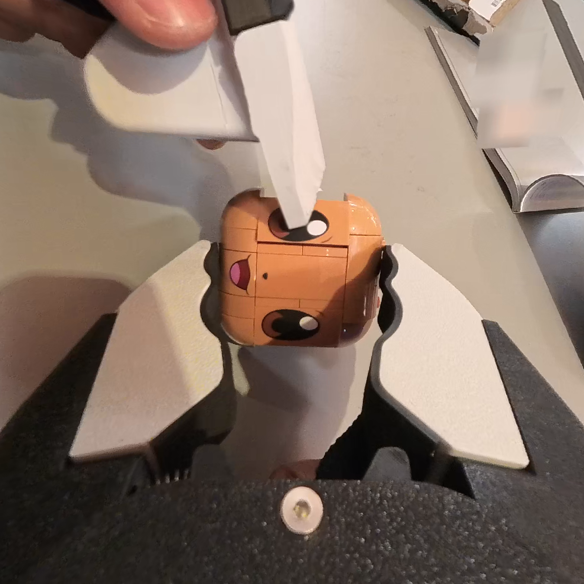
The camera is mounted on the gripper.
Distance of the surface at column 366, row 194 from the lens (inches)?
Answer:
Depth: 8 in.
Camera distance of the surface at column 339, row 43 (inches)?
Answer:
Approximately 10 in.
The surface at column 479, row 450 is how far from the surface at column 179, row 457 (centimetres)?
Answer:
It comes to 6 cm.
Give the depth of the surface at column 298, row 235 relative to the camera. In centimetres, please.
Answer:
I'd say 12 cm.
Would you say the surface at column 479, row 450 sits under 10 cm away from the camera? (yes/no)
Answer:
Yes
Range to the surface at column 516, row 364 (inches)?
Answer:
About 3 in.
